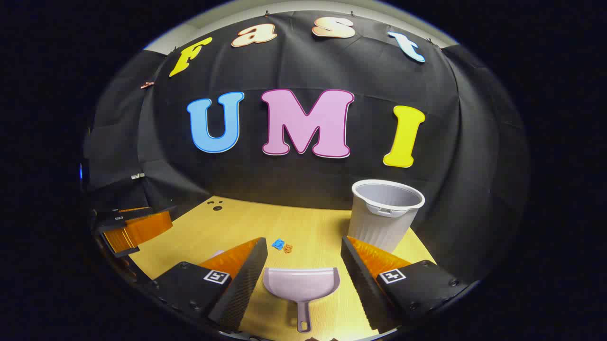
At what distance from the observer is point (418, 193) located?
1.178 ft

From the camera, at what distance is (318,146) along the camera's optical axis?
634 mm

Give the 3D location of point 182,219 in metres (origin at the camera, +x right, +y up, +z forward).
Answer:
(-0.603, -0.258, 0.541)

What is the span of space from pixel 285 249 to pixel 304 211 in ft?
1.02

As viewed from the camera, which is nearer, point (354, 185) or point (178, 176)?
point (354, 185)

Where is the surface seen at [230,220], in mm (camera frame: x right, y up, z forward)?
(-345, -245, 619)

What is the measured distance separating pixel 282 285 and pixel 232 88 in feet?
2.92

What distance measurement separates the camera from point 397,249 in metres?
0.42

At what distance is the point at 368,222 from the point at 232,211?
0.64 m

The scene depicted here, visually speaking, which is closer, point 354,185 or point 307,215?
point 354,185

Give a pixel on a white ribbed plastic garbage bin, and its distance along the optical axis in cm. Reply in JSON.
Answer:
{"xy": [385, 213], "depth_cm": 30.2}

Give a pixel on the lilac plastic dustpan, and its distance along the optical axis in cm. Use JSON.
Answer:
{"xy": [302, 286], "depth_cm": 30.1}

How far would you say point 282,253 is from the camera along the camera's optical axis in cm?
44.7

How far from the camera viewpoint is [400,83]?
47.5cm

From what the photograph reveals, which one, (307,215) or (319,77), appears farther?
(307,215)

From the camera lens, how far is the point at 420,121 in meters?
0.52

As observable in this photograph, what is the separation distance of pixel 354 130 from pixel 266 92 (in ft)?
1.40

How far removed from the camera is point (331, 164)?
2.173ft

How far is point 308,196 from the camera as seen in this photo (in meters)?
0.74
